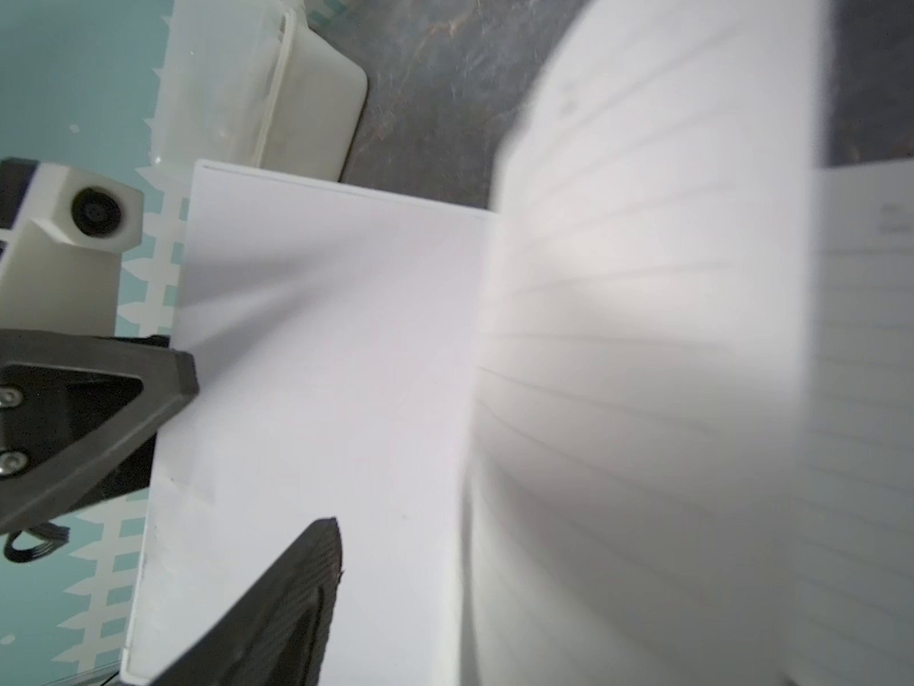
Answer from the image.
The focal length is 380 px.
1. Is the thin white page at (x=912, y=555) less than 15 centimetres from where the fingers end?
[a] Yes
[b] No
a
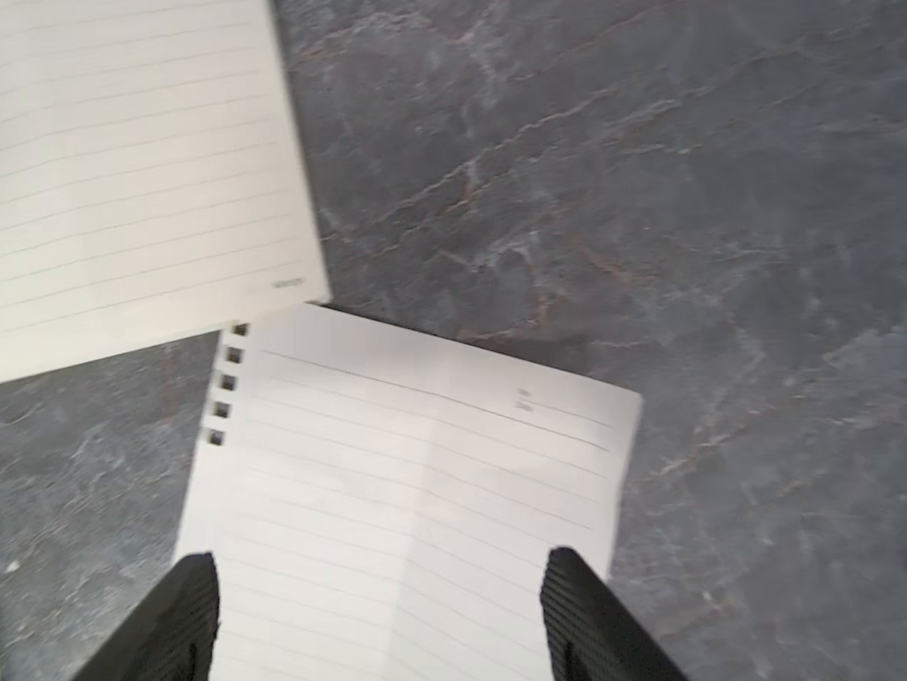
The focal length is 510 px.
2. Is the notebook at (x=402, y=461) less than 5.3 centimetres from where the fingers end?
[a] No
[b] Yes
a
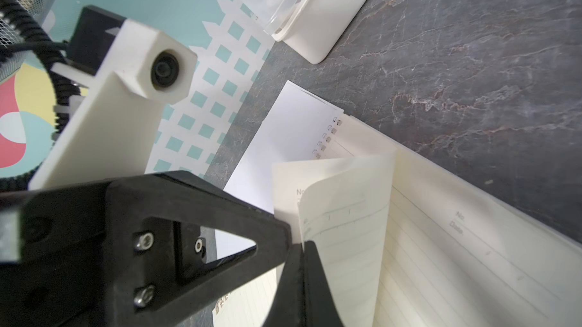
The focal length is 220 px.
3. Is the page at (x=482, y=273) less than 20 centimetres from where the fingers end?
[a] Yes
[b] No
a
